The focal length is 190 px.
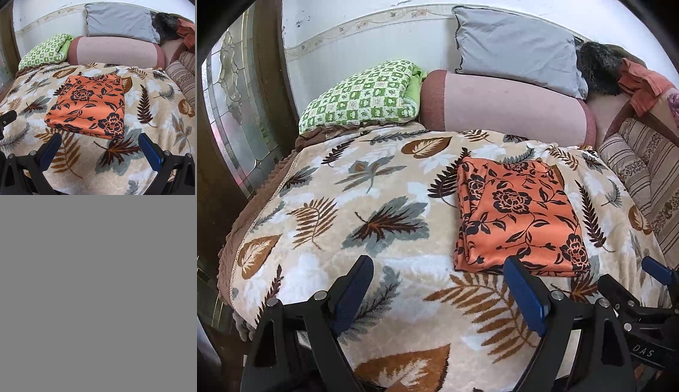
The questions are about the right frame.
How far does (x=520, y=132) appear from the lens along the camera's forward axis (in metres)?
0.62

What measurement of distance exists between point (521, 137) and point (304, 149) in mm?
808

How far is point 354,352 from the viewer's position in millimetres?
179

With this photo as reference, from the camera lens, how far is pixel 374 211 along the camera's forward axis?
359mm

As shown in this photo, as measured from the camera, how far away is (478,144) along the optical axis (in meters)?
0.55

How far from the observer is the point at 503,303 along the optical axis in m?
0.23

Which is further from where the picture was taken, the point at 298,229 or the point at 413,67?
the point at 413,67

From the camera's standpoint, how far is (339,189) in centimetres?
40.5

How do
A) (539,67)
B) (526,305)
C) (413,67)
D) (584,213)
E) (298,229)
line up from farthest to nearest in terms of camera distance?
(413,67) > (539,67) > (584,213) > (298,229) > (526,305)

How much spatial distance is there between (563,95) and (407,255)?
88.7 cm

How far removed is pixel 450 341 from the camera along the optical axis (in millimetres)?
197

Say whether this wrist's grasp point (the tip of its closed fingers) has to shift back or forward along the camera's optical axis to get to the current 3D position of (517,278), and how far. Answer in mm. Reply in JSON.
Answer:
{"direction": "back", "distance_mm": 34}

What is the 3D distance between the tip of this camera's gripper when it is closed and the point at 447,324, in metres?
0.15

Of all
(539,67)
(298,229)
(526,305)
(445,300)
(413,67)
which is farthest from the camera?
(413,67)

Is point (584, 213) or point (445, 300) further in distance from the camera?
point (584, 213)

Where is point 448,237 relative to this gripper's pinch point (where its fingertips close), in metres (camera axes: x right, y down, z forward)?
(0.021, 0.017, 0.190)

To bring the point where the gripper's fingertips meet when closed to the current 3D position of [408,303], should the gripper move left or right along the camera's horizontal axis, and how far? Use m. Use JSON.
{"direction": "left", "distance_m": 0.040}

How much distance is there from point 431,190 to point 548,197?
0.828 feet

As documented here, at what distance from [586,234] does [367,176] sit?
21.10 inches

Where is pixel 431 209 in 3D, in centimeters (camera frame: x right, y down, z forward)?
(-1.2, 0.5, 36.6)

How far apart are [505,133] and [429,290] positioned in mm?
620

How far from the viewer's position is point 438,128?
0.66 m

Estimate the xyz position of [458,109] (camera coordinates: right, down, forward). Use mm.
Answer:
(79, -360, 610)

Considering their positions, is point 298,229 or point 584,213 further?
point 584,213

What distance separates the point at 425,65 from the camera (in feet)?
2.35

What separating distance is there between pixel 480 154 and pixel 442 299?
0.41 meters

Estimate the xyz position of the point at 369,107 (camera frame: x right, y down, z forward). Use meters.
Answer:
(-0.234, -0.342, 0.541)
